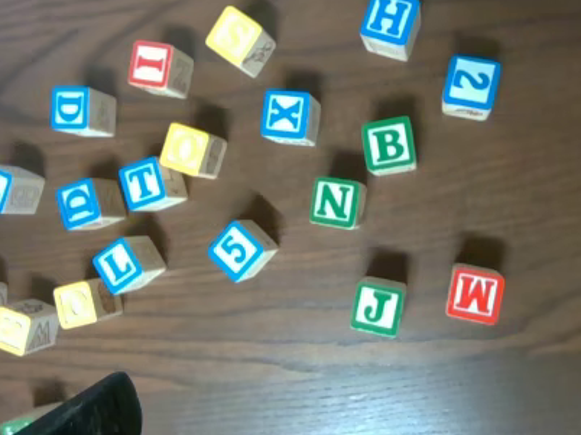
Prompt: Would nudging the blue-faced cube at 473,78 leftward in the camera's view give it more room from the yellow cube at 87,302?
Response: no

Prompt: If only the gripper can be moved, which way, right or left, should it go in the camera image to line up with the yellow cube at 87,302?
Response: left

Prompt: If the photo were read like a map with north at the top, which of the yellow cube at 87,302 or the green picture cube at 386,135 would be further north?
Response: the green picture cube

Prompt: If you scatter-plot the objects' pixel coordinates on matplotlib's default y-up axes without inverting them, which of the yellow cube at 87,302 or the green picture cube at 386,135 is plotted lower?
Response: the green picture cube

